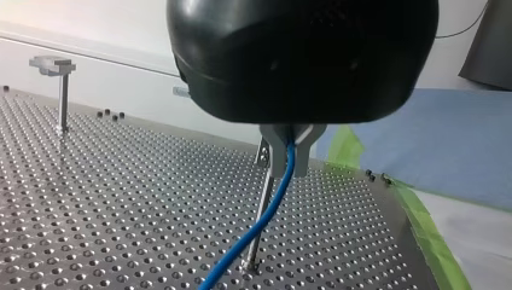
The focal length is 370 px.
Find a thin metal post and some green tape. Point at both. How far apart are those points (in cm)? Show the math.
Thin metal post: pixel (249, 264), depth ~ 34.9 cm
Green tape: pixel (347, 148), depth ~ 74.8 cm
Gap in the image plane ~ 22.2 cm
Depth gap = 74.8 - 34.9 = 39.9 cm
Distance = sqrt(gap in the image plane**2 + depth gap**2) = sqrt(22.2**2 + 39.9**2) = 45.7 cm
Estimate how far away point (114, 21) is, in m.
1.354
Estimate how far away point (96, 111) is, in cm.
72.0
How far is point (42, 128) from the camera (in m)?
0.576
